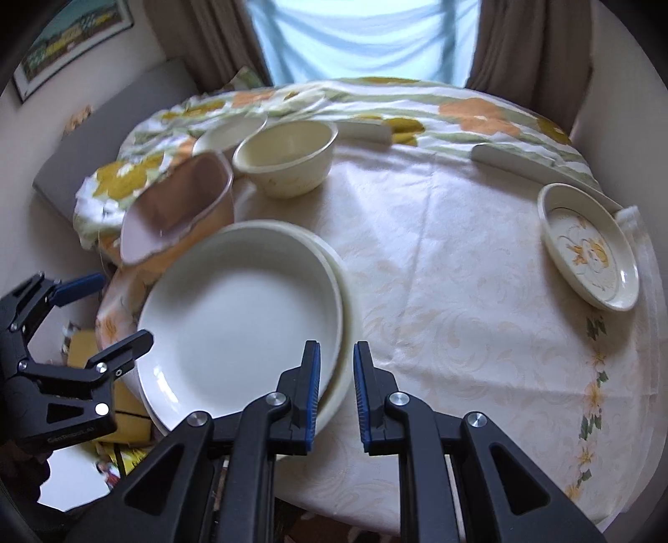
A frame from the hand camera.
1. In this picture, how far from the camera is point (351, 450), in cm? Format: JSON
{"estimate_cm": 15.6}
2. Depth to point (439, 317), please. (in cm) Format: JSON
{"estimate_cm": 19.6}
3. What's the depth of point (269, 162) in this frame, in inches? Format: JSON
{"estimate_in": 11.1}
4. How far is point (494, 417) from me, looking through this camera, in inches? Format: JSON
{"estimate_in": 5.8}
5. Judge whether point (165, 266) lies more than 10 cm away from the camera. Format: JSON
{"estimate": true}
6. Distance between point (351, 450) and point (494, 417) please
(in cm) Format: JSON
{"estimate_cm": 11.2}
